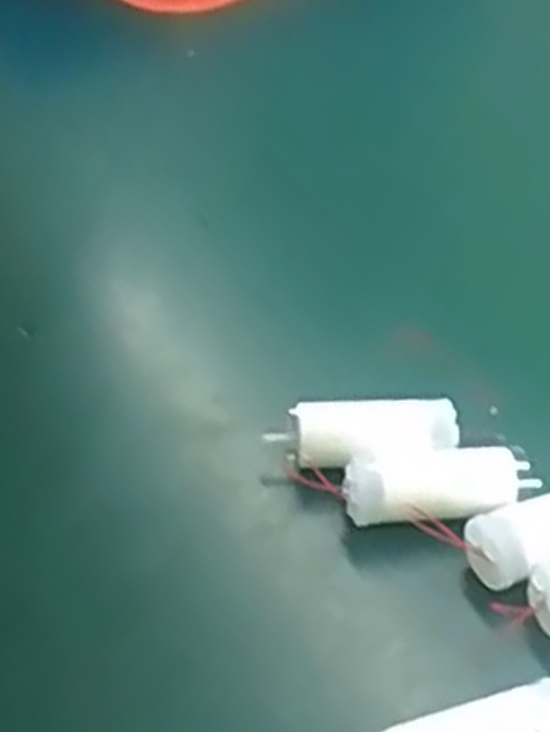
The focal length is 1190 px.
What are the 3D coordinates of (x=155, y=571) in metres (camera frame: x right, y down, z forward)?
(-0.035, 0.060, 0.345)

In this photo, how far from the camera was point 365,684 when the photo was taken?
311 mm

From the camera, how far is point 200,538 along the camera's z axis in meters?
0.35

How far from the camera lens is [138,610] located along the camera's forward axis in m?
0.33

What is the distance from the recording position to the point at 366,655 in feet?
1.05

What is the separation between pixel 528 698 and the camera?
0.937ft

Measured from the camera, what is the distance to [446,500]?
0.35 metres

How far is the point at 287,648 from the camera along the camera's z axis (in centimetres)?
31.6

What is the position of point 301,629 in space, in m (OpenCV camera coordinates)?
(0.007, 0.072, 0.323)

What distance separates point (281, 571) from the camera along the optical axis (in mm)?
343

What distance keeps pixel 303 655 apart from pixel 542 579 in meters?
0.07

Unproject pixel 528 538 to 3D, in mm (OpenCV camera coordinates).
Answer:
(70, 48, 328)

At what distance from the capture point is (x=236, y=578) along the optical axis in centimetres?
33.3
